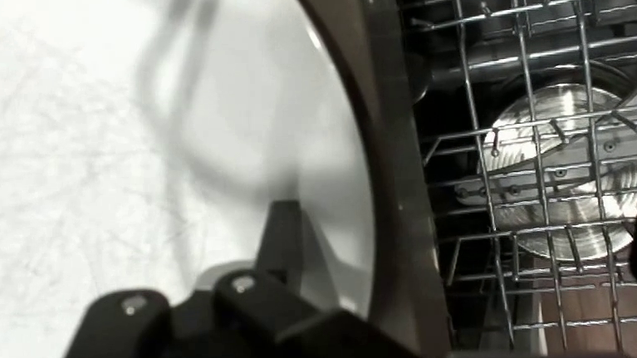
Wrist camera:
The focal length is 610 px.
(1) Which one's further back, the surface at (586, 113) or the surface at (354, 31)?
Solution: the surface at (586, 113)
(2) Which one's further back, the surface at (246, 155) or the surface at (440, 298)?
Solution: the surface at (440, 298)
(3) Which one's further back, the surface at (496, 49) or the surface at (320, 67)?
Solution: the surface at (496, 49)
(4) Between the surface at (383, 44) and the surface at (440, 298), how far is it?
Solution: 8.3 cm
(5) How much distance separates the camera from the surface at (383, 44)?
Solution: 16.8 cm
